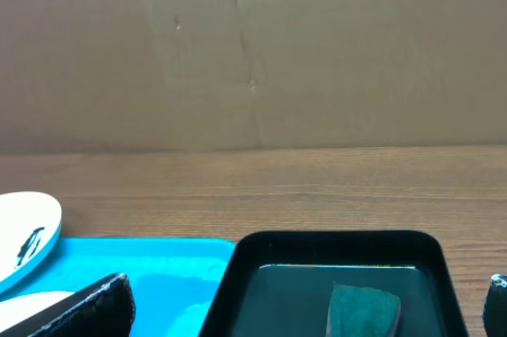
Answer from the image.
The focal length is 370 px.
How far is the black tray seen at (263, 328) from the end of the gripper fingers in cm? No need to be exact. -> 24
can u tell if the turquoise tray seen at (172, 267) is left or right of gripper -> left
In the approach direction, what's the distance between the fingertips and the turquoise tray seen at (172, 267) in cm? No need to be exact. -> 23
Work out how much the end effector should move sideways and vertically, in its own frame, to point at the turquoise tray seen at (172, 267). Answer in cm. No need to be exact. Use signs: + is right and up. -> [-14, -19]
